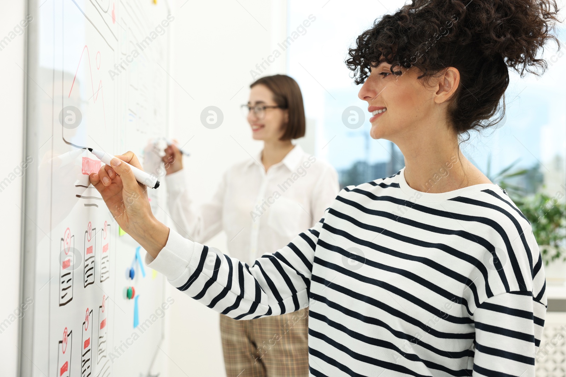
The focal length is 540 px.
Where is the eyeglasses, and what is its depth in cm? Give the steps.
Pixel: (257, 110)
Opposite edges: (242, 111), (285, 108)
Span in the image = √((285 − 242)² + (111 − 108)²) = 43 px
Physical span ≈ 12.8 cm
Distance = focal length × physical span / span in the image = 540 × 12.8 / 43 = 160.7 cm
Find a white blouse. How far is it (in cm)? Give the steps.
Pixel: (257, 203)
Opposite edges: (174, 221), (338, 186)
Span in the image = √((338 − 174)² + (221 − 186)²) = 168 px
Physical span ≈ 47.9 cm
Distance = focal length × physical span / span in the image = 540 × 47.9 / 168 = 154.0 cm
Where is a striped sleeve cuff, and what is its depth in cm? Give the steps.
Pixel: (172, 257)
Opposite edges: (159, 272), (188, 240)
Span in the image = √((188 − 159)² + (272 − 240)²) = 43 px
Physical span ≈ 6.6 cm
Distance = focal length × physical span / span in the image = 540 × 6.6 / 43 = 82.9 cm
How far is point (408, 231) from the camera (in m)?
0.83
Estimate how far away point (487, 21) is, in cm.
79.3
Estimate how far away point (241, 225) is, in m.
1.53
